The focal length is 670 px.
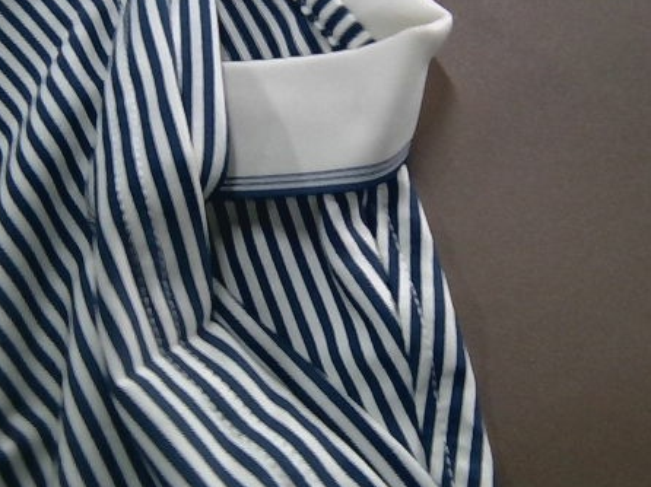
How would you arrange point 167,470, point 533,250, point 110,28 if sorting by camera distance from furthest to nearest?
point 110,28
point 533,250
point 167,470

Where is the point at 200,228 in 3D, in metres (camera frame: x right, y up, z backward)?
(-0.034, 0.004, -0.183)

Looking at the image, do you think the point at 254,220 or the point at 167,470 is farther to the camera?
the point at 254,220

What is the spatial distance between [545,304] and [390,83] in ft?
0.23

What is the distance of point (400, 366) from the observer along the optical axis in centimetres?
17.4

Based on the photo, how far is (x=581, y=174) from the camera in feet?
0.60

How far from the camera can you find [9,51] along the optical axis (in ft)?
0.70

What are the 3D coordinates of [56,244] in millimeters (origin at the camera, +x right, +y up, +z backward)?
(-78, 0, -193)

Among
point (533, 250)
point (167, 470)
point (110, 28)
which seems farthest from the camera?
point (110, 28)

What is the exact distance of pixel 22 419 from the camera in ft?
0.60

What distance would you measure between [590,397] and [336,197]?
80 mm

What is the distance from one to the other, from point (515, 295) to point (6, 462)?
0.14 m

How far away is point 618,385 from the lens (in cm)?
16.9

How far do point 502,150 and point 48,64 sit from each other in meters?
0.14

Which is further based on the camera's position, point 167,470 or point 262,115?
point 262,115

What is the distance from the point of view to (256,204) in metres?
0.19

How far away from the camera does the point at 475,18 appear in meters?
0.20

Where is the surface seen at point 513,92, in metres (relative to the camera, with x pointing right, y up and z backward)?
(0.053, 0.043, -0.191)

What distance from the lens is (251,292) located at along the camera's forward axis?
0.19 m

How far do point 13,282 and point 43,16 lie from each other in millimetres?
87

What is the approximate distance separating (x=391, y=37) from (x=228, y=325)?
0.09 metres

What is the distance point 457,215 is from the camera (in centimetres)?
18.5

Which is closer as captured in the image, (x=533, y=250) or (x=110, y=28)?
(x=533, y=250)
